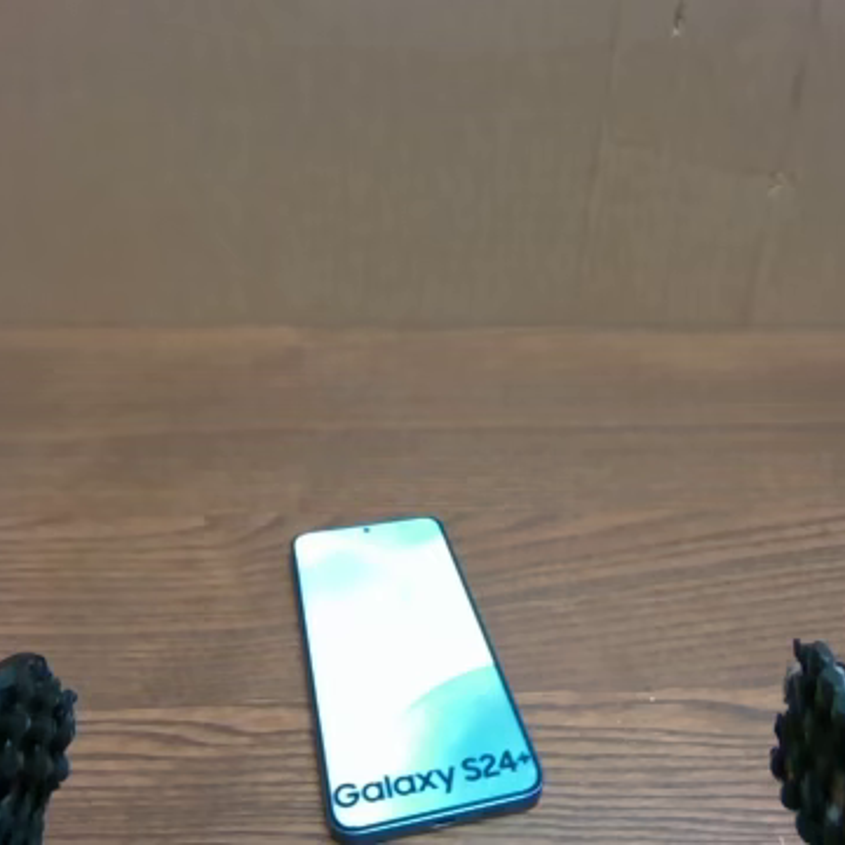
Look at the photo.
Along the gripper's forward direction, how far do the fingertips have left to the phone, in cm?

About 12.8 centimeters

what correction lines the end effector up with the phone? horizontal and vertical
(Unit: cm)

0.3 centimeters to the left and 15.2 centimeters down

